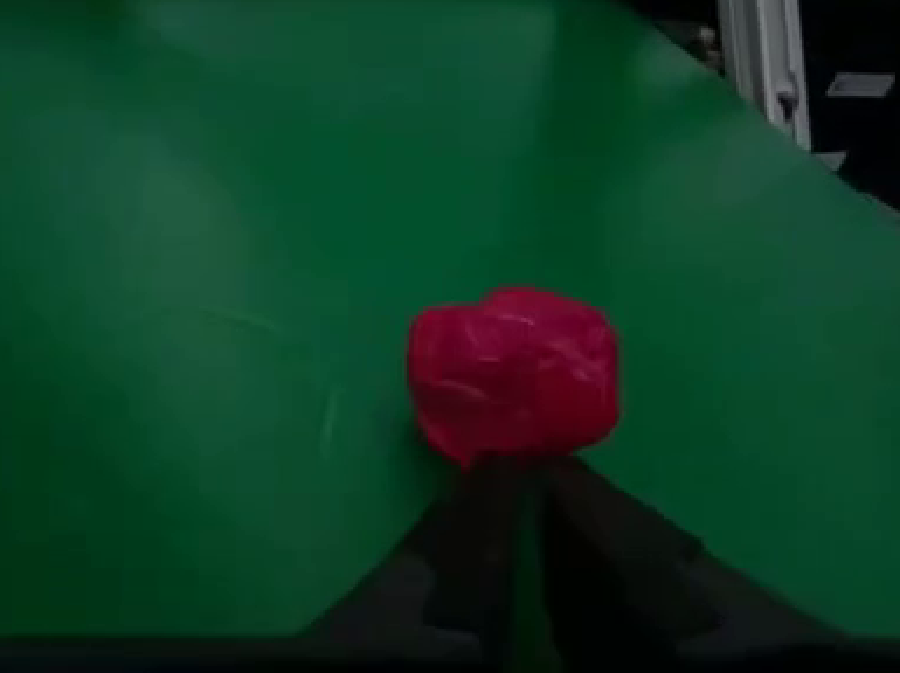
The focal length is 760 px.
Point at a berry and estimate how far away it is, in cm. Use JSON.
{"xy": [513, 375], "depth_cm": 10.1}
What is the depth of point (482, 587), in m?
0.066
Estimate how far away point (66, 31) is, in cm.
19.7
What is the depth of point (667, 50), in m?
0.276
